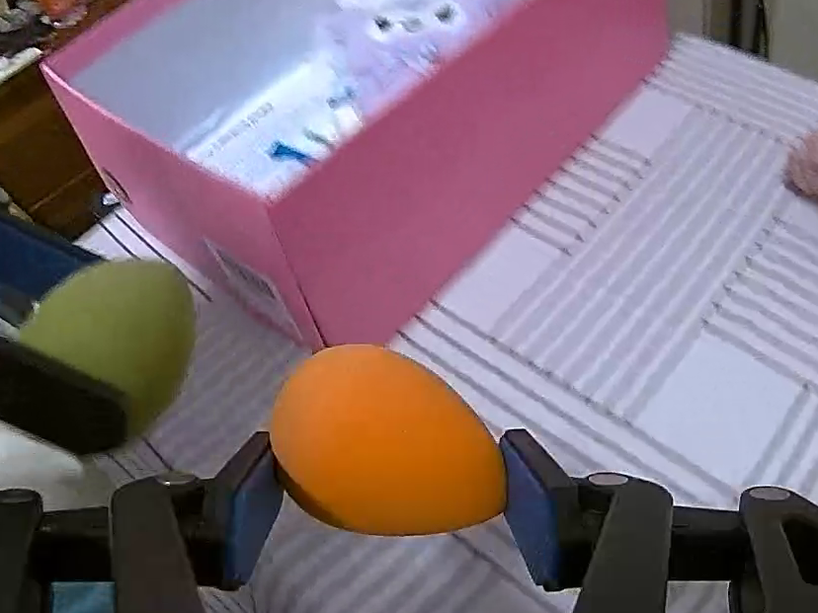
Question: Tell me if the orange sponge @ (379, 448) would slide into a 0.1 m opening without touching the sides. Answer yes or no.
Answer: yes

Question: What's the depth to the pink box?
Answer: 0.268 m or so.

Question: Compute the depth of the orange sponge @ (379, 448) in camera coordinates.
Answer: Its depth is about 0.139 m.

